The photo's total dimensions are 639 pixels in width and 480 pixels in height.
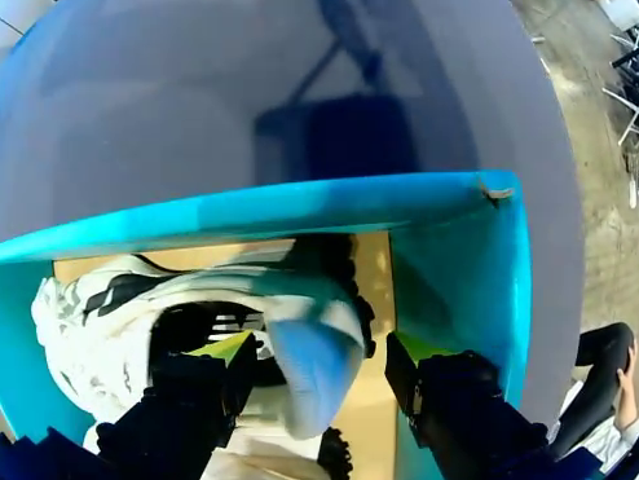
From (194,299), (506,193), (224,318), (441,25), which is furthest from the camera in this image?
(441,25)

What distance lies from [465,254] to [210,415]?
9.6cm

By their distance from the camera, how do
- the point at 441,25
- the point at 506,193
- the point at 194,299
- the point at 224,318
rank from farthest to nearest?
1. the point at 441,25
2. the point at 224,318
3. the point at 194,299
4. the point at 506,193

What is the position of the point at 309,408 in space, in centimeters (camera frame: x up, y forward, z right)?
(-5.0, 7.0, -0.3)

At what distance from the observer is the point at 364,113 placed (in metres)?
0.196

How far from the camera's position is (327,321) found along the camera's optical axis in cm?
9.1

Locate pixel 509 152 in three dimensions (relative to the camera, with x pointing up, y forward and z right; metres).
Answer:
(0.078, 0.193, 0.170)

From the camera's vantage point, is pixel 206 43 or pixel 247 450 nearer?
pixel 247 450

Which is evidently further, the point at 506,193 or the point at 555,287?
the point at 555,287

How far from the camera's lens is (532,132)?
192 mm

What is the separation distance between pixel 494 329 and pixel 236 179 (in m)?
0.191

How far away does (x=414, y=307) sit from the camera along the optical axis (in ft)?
0.486

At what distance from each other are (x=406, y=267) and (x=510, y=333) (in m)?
0.100

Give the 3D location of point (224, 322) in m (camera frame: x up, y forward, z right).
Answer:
(-0.051, 0.154, -0.058)

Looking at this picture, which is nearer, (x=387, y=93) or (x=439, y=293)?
(x=439, y=293)

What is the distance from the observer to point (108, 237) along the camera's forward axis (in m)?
0.061

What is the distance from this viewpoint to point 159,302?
103mm

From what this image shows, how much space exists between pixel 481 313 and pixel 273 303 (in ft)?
0.229

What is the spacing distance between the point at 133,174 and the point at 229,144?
3.89 inches

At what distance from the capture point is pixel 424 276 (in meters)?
0.127

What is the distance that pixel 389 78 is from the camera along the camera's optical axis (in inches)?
7.67

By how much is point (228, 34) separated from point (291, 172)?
162mm

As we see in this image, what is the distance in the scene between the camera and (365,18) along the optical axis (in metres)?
0.194
